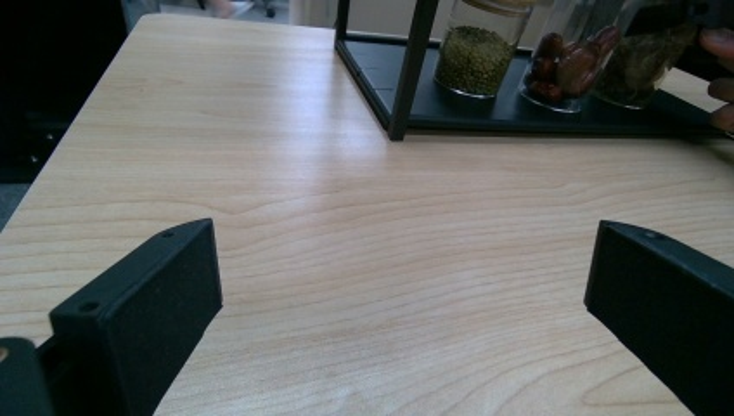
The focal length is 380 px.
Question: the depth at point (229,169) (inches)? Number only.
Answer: 8.4

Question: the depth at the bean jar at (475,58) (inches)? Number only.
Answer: 12.6

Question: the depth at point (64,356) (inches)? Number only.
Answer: 2.1

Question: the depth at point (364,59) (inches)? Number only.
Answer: 14.3

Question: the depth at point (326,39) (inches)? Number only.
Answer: 17.0

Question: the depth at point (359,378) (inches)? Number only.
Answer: 5.2

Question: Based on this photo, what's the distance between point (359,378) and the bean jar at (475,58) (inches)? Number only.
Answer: 11.1

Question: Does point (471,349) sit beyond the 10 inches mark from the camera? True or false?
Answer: False

